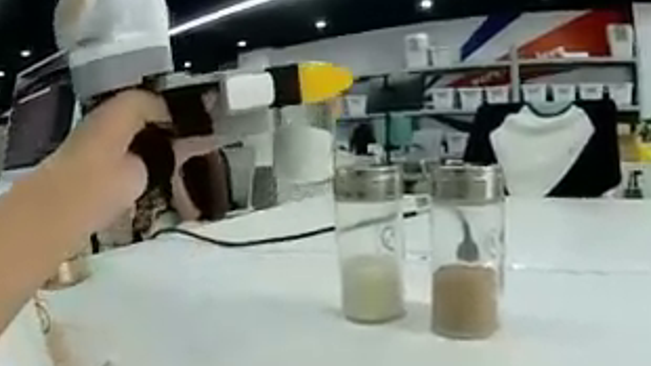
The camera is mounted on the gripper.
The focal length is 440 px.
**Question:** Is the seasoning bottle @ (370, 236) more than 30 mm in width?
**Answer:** yes

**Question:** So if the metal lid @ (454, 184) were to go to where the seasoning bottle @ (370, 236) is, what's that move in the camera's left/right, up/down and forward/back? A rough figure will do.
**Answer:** 58 mm left, 38 mm down, 39 mm forward

